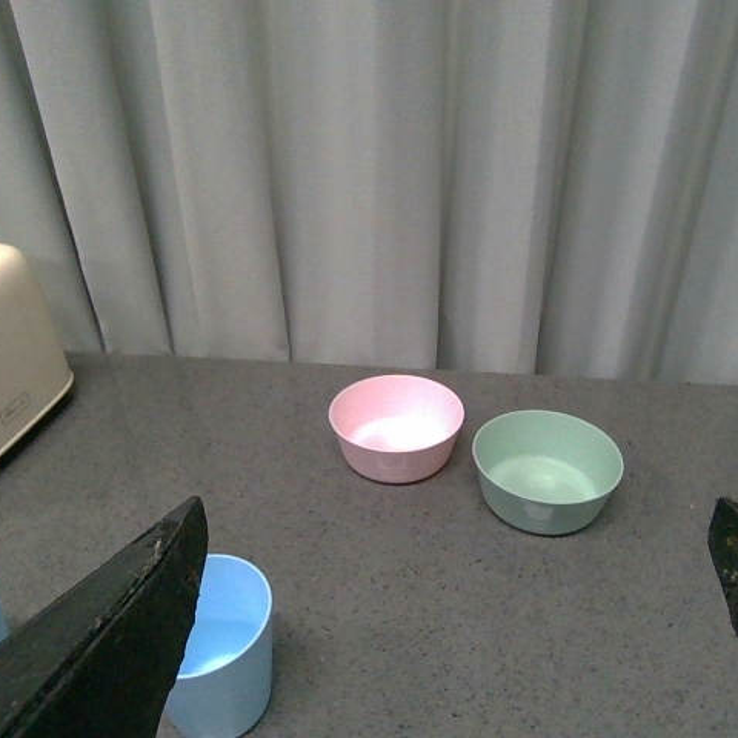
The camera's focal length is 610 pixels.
**Question:** How broad is the pink bowl located at (397,423) in mm?
**Answer:** roughly 112 mm

**Question:** how far away is the pink bowl located at (397,423) from the camera in this shot
(in mm)
**Answer:** roughly 596 mm

